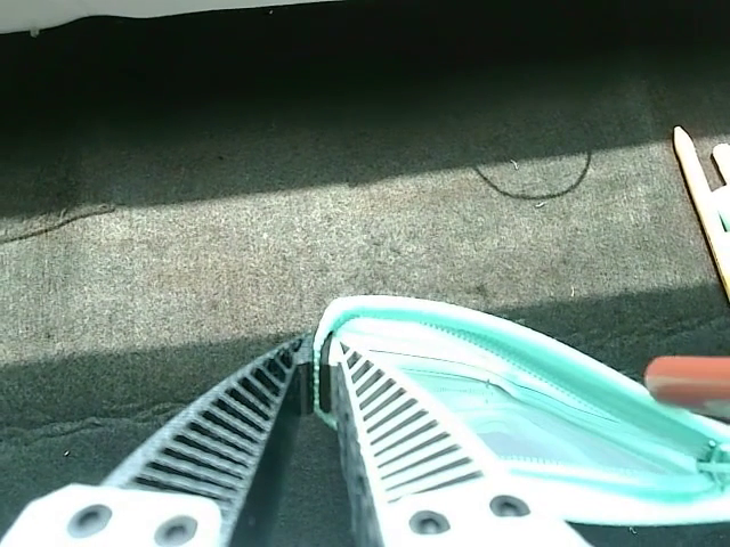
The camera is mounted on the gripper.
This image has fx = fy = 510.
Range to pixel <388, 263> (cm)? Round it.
~29 centimeters

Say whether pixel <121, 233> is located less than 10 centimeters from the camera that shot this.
no

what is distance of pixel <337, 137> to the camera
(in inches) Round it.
~12 inches

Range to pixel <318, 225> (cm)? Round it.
~29 centimeters

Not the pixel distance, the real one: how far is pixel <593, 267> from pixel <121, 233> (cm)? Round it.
~26 centimeters

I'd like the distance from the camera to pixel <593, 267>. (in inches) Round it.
~11 inches

